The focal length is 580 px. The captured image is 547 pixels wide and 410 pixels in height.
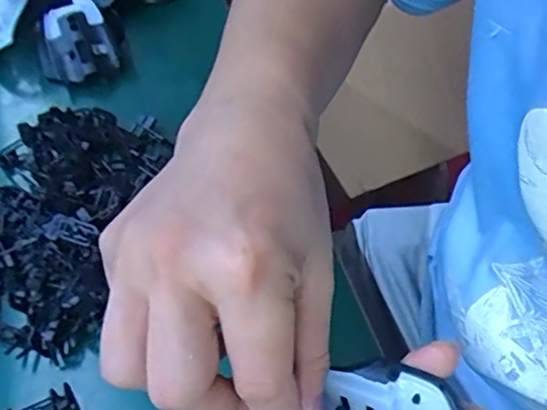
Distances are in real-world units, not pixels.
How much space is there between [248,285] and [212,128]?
3.47 inches

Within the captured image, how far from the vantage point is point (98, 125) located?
1.726ft

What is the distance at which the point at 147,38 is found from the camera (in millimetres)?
605

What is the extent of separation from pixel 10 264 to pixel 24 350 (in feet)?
0.245

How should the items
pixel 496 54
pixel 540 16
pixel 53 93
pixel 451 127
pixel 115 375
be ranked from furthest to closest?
1. pixel 451 127
2. pixel 53 93
3. pixel 496 54
4. pixel 540 16
5. pixel 115 375

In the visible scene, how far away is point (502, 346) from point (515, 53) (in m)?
0.159

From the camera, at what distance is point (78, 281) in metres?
0.419

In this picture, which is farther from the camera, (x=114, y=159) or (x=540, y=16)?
(x=114, y=159)

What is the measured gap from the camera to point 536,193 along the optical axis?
274mm

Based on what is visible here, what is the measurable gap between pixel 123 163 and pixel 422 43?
13.83 inches

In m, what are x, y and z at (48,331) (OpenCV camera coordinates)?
(-0.151, 0.086, 0.399)

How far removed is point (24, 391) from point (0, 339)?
4.3cm

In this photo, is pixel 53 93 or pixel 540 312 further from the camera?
pixel 53 93

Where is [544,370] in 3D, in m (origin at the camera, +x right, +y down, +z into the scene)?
(0.146, 0.089, 0.297)

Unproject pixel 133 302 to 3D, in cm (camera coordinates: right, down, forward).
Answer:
(-5.0, 3.5, 21.0)

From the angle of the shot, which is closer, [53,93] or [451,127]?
[53,93]

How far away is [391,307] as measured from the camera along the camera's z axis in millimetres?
499

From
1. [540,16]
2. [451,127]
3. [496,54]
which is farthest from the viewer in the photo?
[451,127]

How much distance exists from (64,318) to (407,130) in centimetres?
42.5

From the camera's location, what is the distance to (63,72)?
0.569 m

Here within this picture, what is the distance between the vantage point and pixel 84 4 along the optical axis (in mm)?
599

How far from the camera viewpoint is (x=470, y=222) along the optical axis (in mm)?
367

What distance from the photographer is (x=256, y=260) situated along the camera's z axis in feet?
0.639
